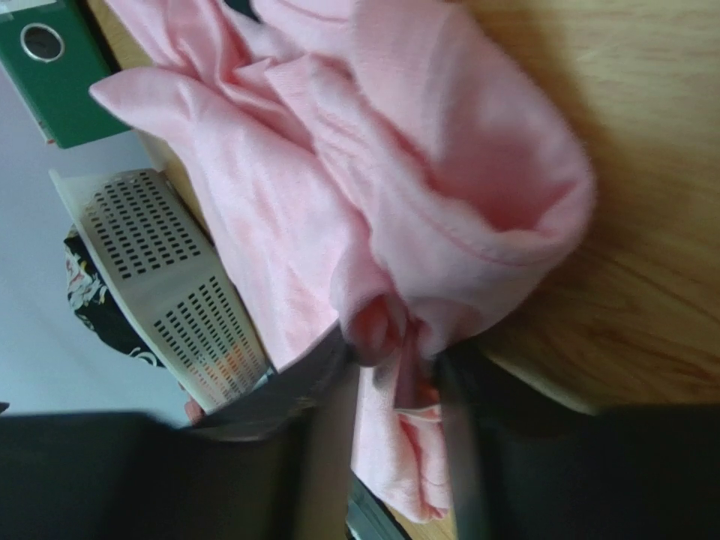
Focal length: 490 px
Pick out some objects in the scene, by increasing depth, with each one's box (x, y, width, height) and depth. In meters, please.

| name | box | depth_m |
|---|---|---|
| black patterned cloth | [64, 227, 100, 141] | 0.458 |
| white plastic basket | [52, 170, 216, 242] | 0.488 |

